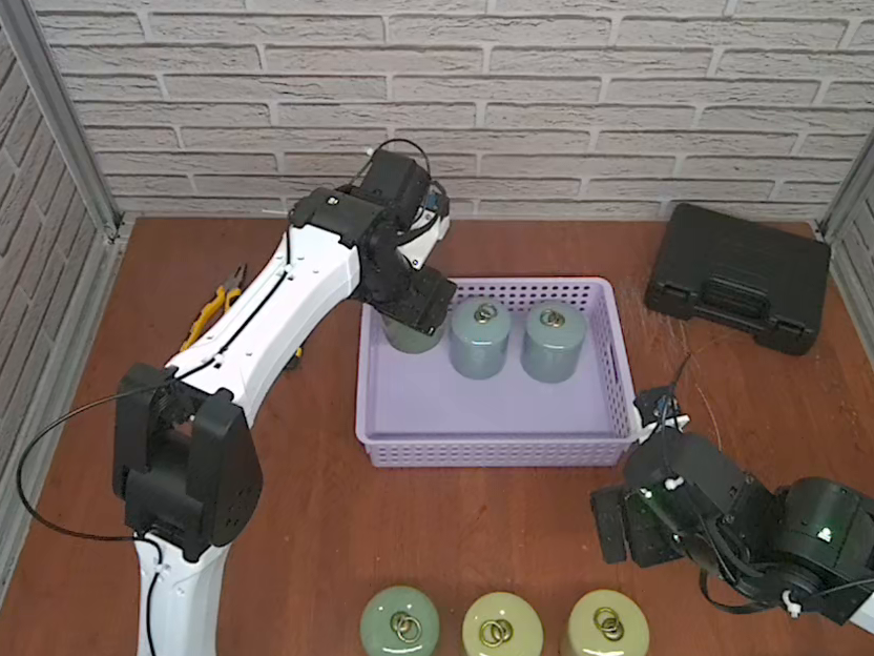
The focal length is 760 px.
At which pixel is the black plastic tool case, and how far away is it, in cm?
(770, 281), 108.6 cm
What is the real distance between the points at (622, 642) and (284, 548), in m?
0.393
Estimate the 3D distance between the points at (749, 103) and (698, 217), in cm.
18.4
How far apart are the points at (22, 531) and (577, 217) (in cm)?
90.7
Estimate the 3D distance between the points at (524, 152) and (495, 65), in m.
0.162
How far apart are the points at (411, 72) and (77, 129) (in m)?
0.497
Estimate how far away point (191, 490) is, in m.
0.527
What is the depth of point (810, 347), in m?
1.062
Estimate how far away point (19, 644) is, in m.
0.827
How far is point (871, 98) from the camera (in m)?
1.093
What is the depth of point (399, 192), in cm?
72.7
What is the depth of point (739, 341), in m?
1.081
